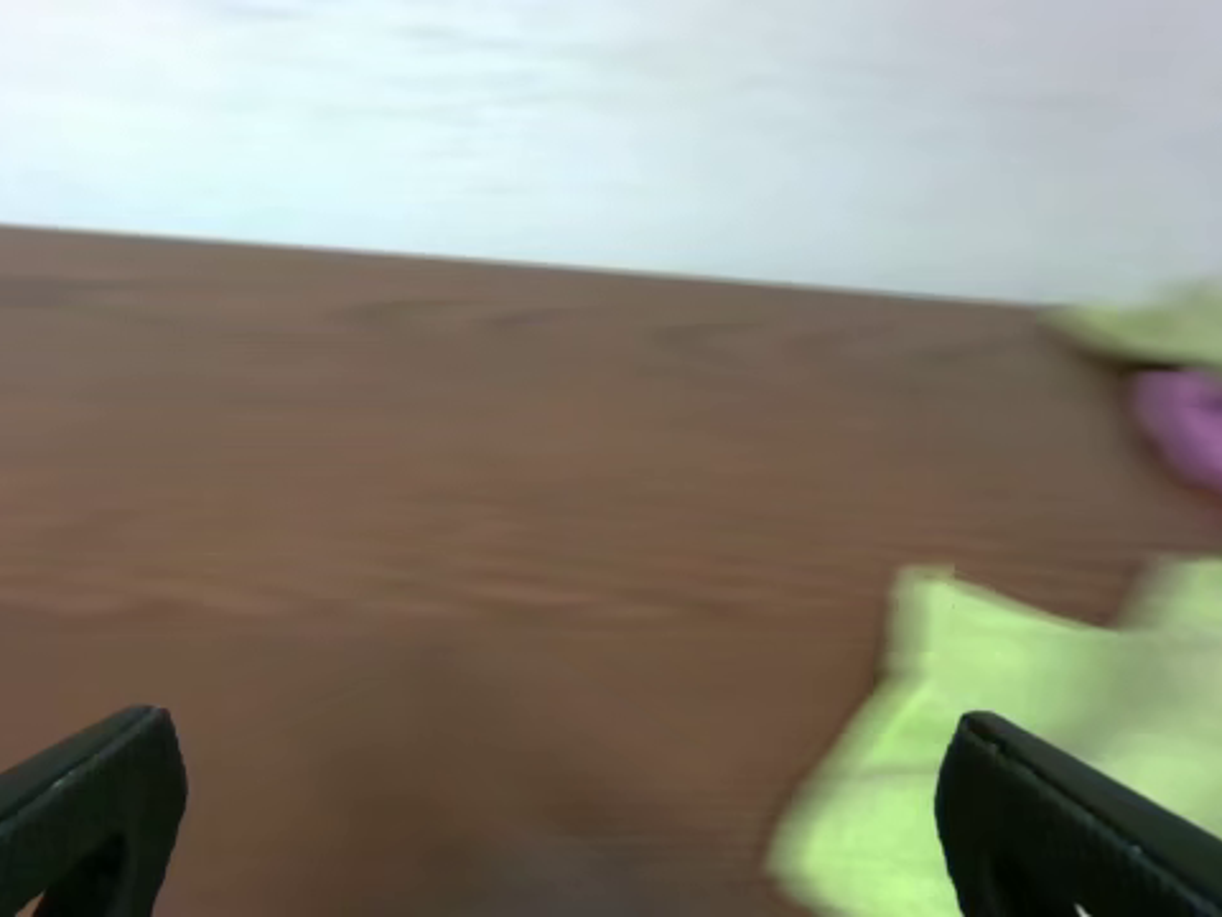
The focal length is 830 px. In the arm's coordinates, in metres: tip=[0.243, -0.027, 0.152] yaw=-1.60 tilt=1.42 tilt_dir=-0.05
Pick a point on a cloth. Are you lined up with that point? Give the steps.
Cloth: at (1200, 701)
Going straight down, the gripper lands: below the picture
Gap right in the picture ~ 0.301 m
Gap up in the picture ~ 0.167 m
Picture right, in the arm's axes = (cos(yaw), sin(yaw)) = (cos(-1.60), sin(-1.60)) = (-0.029, -1.000)
Picture up, in the arm's axes = (-sin(yaw), cos(yaw)) = (1.000, -0.029)
Move = gap right * picture right + gap up * picture up = 0.301 * (-0.029, -1.000) + 0.167 * (1.000, -0.029) = (0.158, -0.306) m
New position = tip + move = (0.243, -0.027) + (0.158, -0.306) = (0.401, -0.333) m
Length of the move = sqrt(0.158**2 + (-0.306)**2) = 0.344 m
Lined up (within 0.02 m)? 0.344 >= 0.02, so no
